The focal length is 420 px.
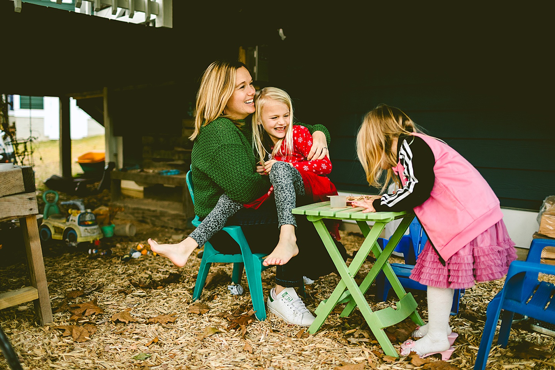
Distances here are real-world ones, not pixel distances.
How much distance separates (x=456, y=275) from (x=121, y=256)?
122 inches

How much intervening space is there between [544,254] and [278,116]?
2410mm

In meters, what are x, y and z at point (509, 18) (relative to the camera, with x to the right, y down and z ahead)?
(1.99, -1.43, 3.57)

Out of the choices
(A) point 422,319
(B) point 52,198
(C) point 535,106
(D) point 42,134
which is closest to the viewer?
(A) point 422,319

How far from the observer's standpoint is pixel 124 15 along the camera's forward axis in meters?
3.98

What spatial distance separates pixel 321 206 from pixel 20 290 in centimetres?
176

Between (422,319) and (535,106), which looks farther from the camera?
(535,106)

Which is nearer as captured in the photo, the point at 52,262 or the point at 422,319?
the point at 422,319

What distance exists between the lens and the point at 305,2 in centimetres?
439

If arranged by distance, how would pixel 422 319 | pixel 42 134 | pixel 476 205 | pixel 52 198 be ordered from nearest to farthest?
pixel 476 205 → pixel 422 319 → pixel 52 198 → pixel 42 134

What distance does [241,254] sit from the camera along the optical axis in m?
2.64

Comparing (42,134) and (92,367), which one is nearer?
(92,367)

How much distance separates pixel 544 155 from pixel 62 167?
8.72m

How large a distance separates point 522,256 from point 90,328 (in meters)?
3.61

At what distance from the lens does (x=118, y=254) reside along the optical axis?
4039mm

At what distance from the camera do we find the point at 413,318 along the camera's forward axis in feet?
7.78

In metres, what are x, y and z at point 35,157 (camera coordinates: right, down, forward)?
(-7.29, -0.84, 12.54)

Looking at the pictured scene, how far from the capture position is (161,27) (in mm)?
4129

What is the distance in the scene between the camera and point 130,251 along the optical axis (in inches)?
159

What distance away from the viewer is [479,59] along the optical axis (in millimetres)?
3766

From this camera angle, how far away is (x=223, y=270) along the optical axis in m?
3.50

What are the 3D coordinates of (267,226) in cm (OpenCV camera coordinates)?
(-6, 26, 258)

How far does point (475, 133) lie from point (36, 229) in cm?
364
